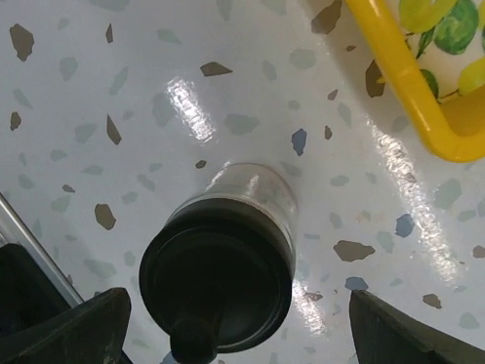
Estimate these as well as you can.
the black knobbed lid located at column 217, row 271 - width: 6.2 centimetres
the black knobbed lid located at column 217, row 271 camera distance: 14.1 centimetres
